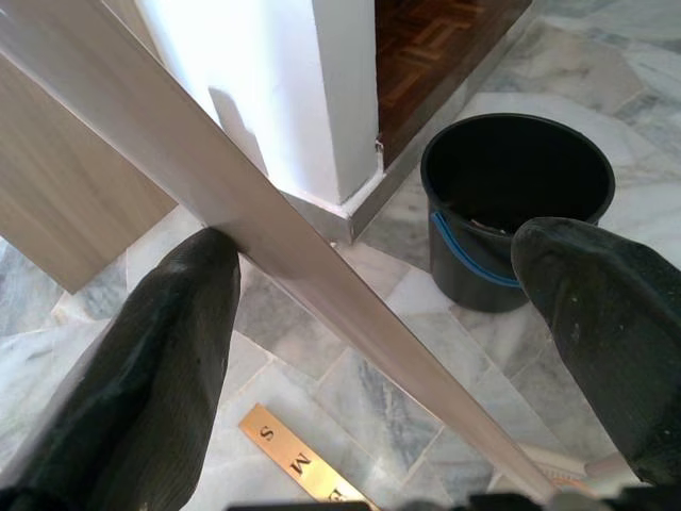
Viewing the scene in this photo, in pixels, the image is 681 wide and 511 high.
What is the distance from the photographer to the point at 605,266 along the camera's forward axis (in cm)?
7.2

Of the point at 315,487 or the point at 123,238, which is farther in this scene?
the point at 123,238

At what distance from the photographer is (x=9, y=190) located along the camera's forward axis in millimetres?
793

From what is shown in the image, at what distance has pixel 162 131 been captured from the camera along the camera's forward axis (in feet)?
0.25

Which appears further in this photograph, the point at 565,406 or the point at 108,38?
the point at 565,406

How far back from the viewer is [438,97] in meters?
1.04

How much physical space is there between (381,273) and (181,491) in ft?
2.78

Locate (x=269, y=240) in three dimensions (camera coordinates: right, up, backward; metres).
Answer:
(-0.016, 0.002, -0.096)

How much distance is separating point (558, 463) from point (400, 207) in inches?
23.52

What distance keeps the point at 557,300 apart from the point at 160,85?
86 millimetres

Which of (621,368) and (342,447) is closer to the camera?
(621,368)

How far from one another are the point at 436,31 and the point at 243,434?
1077 millimetres

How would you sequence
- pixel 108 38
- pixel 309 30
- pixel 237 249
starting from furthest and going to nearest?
pixel 309 30, pixel 237 249, pixel 108 38

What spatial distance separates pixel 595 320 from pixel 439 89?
105.0 centimetres

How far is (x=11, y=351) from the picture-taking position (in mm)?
900

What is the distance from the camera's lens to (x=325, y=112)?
729mm

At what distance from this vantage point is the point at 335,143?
0.79 m

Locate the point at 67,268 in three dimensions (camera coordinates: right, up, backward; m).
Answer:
(-0.603, -0.044, -0.936)

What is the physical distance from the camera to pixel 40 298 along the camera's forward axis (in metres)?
0.97

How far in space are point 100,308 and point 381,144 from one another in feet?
2.33

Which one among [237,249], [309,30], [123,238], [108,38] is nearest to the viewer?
[108,38]

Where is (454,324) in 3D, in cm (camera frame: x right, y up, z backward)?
(22.1, -14.6, -83.1)

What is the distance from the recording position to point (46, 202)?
85.0cm
